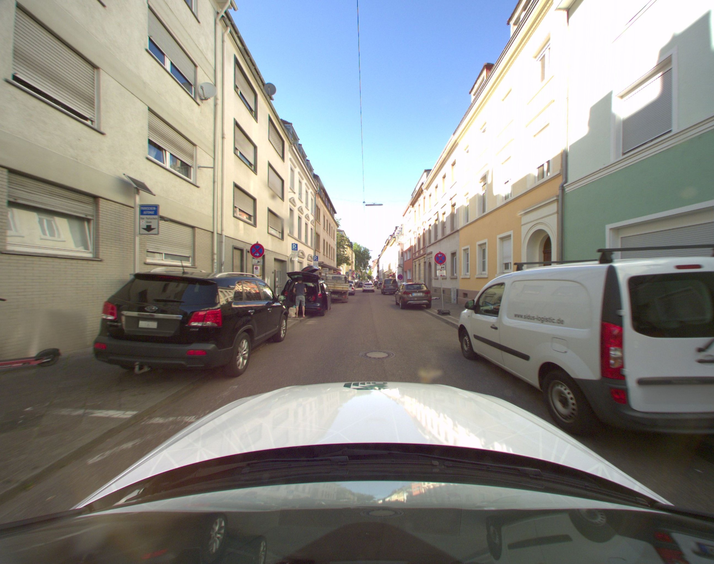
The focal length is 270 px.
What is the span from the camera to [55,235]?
535cm

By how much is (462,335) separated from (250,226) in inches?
456

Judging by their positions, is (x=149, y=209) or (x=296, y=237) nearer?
(x=149, y=209)

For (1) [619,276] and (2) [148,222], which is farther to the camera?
(2) [148,222]

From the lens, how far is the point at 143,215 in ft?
21.6

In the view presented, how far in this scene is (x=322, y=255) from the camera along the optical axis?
3524 cm

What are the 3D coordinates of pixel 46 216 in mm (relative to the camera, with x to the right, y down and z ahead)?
(-6233, -1238, 5279)

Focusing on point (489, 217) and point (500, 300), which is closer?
point (500, 300)

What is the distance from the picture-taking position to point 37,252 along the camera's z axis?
4.90 meters

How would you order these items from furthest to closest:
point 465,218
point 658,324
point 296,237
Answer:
point 296,237, point 465,218, point 658,324

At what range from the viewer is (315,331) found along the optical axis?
27.9 ft

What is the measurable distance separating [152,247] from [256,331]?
4917 mm

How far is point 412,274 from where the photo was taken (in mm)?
35204

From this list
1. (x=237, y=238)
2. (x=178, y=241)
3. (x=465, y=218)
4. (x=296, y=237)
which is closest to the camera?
(x=178, y=241)

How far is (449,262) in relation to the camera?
771 inches

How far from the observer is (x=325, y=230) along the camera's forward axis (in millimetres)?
37598

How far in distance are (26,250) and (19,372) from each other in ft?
6.98

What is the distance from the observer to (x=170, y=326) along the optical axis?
12.1 ft

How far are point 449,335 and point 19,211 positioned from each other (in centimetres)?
963

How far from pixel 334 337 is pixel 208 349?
391 cm

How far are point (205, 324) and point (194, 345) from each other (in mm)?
308

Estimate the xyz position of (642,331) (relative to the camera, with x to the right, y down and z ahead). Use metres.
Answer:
(2.47, 0.44, 2.35)

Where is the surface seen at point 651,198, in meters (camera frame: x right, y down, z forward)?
(6.22, -1.73, 5.75)
